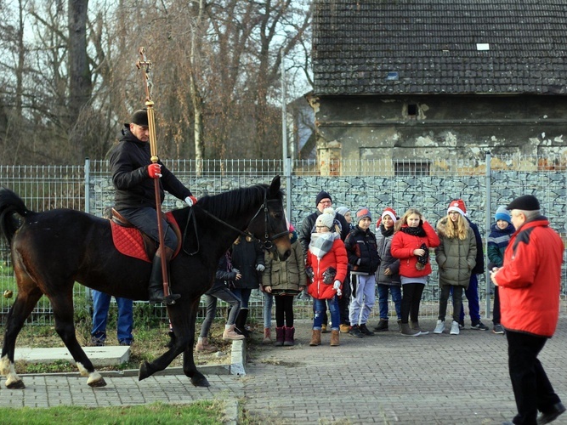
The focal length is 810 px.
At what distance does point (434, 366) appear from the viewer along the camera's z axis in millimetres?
9751

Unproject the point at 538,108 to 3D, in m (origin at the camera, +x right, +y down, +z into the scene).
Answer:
(7.36, -3.01, 23.66)

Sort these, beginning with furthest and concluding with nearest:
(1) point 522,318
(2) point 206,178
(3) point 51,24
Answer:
(3) point 51,24, (2) point 206,178, (1) point 522,318

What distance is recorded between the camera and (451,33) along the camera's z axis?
24889mm

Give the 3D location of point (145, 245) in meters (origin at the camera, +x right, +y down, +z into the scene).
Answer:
(-1.47, 0.35, 8.65)

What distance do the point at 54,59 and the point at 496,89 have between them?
56.5ft

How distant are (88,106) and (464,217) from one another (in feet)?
55.5

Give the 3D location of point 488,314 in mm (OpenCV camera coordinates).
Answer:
(3498, 1735, 13976)

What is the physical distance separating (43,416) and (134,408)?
0.83 metres

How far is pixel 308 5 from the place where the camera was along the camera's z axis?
1280 inches

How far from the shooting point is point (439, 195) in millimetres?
14817

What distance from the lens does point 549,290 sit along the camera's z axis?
6.66 m

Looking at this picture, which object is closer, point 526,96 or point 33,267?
point 33,267

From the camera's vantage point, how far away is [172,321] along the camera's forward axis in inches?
340

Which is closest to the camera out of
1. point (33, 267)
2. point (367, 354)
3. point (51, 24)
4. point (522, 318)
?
point (522, 318)

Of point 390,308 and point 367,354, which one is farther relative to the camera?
point 390,308

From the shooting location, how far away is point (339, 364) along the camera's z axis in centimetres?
994

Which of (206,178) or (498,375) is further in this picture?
(206,178)

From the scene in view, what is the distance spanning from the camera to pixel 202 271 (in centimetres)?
873

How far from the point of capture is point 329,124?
23448 mm

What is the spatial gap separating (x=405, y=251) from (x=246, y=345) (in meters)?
2.96

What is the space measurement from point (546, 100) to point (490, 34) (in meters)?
2.82

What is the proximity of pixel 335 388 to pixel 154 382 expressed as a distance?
6.34ft
